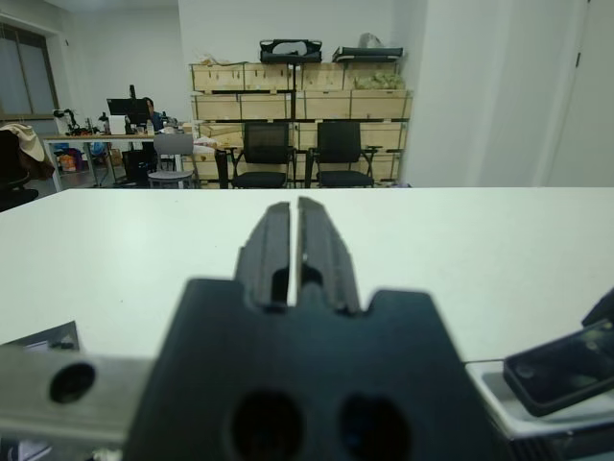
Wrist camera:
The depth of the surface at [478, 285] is 276 millimetres.
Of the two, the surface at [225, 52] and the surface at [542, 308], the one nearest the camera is the surface at [542, 308].
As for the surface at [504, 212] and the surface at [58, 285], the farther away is the surface at [504, 212].
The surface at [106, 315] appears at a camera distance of 239 millimetres.
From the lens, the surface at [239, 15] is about 2680 millimetres away.
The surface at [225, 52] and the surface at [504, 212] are 3032 millimetres apart.
